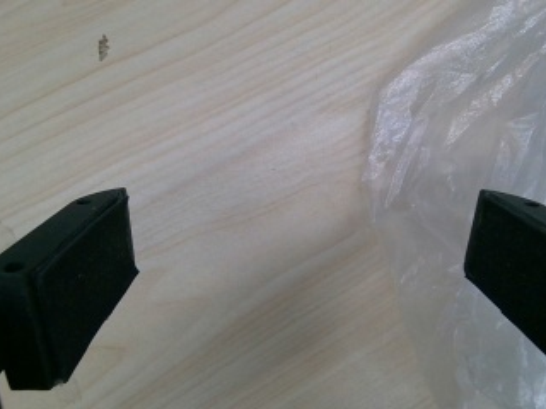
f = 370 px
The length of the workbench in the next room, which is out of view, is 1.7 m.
Query: Depth estimate for the bag at (511, 111), please. No need to be exact.
Result: approx. 18 cm
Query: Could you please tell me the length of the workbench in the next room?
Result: The workbench in the next room is 1.7 m long.
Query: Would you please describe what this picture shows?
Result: The picture shows a pale wood-grain surface with crinkled clear plastic on the right and two black gripper jaws at the left and right edges.
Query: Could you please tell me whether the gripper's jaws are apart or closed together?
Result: The gripper's jaws are apart.
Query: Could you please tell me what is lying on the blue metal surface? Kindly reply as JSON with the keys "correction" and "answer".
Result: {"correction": "The surface is not blue metal; it is pale with a wood grain.", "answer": "A clear plastic bag or sheet is lying on it."}
